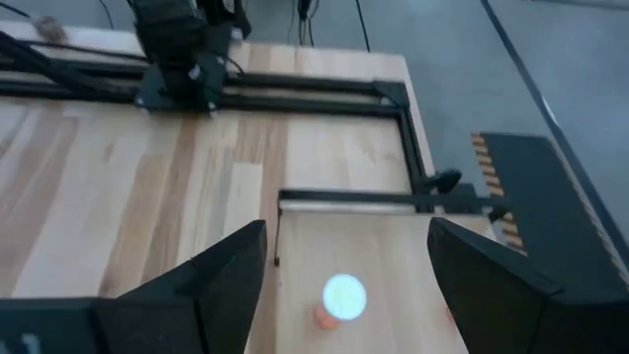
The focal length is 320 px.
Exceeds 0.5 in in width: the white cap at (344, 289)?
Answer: Yes
